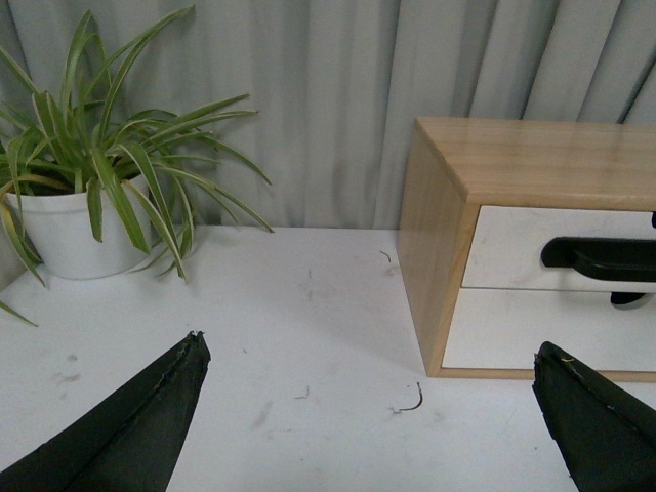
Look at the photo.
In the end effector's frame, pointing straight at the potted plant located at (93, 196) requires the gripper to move down.
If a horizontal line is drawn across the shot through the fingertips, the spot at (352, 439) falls below it.
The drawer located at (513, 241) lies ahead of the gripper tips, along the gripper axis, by 21.8 centimetres.
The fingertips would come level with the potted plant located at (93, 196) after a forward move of 31.3 centimetres.
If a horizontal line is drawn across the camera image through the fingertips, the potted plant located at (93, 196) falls above it.
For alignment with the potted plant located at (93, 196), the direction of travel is left.
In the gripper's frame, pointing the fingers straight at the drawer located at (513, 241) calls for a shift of 14.4 centimetres to the right and 9.1 centimetres down.
